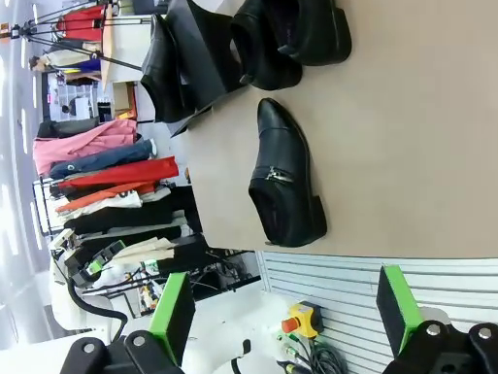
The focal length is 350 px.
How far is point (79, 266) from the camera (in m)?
0.749
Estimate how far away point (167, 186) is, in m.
2.290
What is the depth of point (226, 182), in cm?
91.2
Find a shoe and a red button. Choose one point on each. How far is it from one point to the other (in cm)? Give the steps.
Shoe: pixel (291, 214), depth ≈ 56.3 cm
Red button: pixel (291, 324), depth ≈ 87.5 cm
Gap in the image plane ≈ 33.1 cm
Depth gap = 87.5 - 56.3 = 31.2 cm
Distance = √(gap in the image plane² + depth gap²) = √(33.1² + 31.2²) = 45.5 cm
